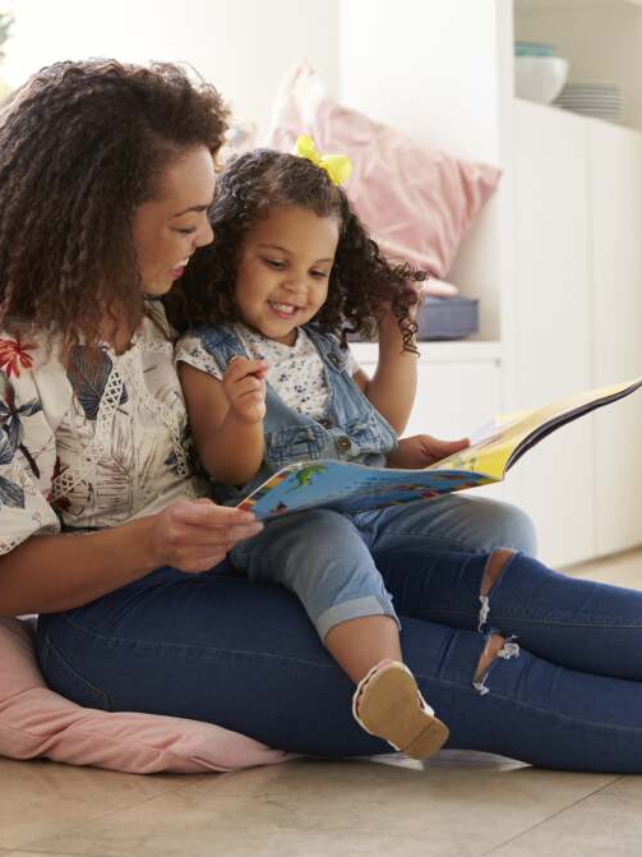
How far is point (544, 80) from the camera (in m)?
3.680
